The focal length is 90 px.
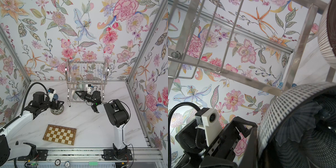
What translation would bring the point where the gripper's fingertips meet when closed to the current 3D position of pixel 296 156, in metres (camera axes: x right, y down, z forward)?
(0.049, 0.036, 0.018)

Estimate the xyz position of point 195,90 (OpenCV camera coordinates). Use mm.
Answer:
(-395, 44, 702)

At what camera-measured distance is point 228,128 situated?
282 millimetres

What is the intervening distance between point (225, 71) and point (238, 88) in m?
0.564

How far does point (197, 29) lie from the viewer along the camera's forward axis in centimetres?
68.5

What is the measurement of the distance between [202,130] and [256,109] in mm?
470

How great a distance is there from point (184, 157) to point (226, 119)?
41.2 centimetres

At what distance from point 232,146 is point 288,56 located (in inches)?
25.76

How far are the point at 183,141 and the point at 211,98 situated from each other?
1.422 feet

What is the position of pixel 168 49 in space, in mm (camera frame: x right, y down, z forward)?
(-123, -49, 147)

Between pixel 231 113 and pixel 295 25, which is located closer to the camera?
pixel 295 25

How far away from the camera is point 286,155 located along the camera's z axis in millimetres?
113

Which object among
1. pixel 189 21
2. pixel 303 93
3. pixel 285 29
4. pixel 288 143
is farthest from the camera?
pixel 285 29

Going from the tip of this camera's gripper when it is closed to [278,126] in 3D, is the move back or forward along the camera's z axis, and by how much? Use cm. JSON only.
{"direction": "back", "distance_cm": 4.0}

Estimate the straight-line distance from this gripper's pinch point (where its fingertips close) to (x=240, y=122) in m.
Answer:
0.201

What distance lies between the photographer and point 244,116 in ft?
2.361

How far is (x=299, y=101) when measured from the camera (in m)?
0.056

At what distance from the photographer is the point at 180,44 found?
0.482ft

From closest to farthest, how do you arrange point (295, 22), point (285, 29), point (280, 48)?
point (295, 22) → point (285, 29) → point (280, 48)

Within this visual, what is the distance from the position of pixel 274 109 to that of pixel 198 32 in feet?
2.693

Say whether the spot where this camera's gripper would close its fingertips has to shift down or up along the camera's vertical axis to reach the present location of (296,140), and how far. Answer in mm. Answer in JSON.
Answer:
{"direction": "down", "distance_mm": 24}

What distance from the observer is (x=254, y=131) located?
0.281ft

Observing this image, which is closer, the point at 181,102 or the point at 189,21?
the point at 189,21

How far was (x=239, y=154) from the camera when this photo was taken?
28.48 inches

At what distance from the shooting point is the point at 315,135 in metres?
0.117

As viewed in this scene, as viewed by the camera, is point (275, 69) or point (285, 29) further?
point (275, 69)

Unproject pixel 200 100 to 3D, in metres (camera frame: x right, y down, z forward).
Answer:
(-0.363, 0.109, 0.705)
